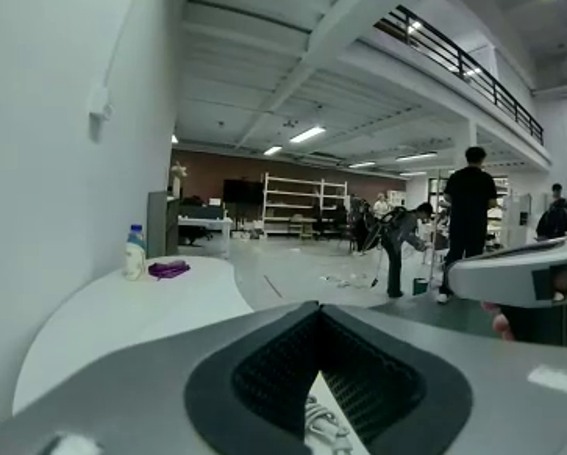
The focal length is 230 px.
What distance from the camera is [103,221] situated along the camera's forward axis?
86.0cm

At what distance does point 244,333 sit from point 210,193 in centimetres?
583.7

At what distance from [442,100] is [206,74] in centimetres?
311.8

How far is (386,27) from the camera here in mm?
2103

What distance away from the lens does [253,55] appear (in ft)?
7.254

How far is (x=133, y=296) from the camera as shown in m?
0.693

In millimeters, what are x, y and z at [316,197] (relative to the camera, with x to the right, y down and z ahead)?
(824, -746, 5891)

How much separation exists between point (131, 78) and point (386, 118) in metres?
3.887

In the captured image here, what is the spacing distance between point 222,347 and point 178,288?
837 millimetres

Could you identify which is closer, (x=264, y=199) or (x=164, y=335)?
(x=164, y=335)

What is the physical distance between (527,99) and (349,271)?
6.803 meters

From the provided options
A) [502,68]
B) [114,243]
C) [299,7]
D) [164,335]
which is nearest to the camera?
[164,335]

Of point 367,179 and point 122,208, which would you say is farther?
point 367,179

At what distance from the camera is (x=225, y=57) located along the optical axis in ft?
7.433

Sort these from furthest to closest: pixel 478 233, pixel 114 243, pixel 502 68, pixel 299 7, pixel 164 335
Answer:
pixel 502 68 > pixel 478 233 > pixel 299 7 > pixel 114 243 > pixel 164 335

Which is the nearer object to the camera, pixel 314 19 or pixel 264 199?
pixel 314 19

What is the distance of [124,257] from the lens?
115.2 cm

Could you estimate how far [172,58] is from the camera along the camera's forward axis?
155.6cm

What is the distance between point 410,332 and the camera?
0.073 metres

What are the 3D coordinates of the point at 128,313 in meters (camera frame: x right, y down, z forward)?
(-0.420, 0.242, 0.593)

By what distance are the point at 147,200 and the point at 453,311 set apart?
3119mm

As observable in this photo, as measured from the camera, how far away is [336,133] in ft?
15.033

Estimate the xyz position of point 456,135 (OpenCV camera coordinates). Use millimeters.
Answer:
(2551, -1300, 2739)
